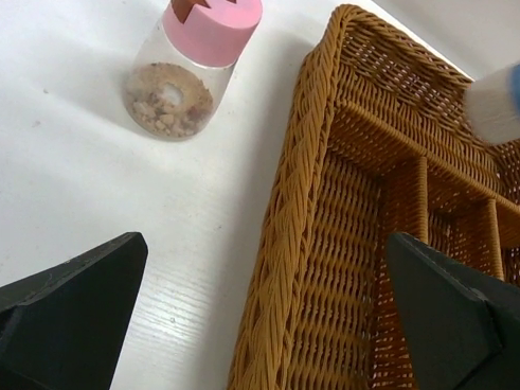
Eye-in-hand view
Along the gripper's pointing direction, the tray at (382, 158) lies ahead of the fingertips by 16.2 cm.
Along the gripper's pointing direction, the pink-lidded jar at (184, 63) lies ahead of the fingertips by 12.5 cm.
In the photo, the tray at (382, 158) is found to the right of the gripper.
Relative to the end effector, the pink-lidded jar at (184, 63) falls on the left.
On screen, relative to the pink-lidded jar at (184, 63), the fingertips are lower.
